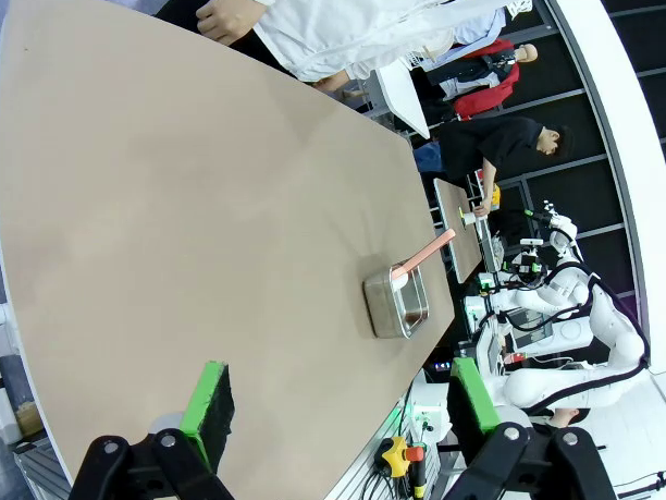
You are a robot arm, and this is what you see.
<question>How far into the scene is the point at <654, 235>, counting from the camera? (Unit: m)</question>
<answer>It's 3.47 m away.</answer>
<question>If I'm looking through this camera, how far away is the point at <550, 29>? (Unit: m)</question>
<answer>Approximately 3.99 m.</answer>
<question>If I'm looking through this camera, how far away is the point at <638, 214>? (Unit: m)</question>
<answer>Approximately 3.57 m.</answer>
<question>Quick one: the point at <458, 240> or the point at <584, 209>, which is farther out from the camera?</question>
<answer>The point at <584, 209> is the more distant one.</answer>
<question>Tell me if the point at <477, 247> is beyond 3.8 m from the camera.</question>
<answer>No.</answer>
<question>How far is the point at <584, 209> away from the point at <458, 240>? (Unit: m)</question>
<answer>Best guess: 3.00 m.</answer>
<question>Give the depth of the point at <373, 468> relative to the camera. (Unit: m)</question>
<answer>Around 0.83 m.</answer>
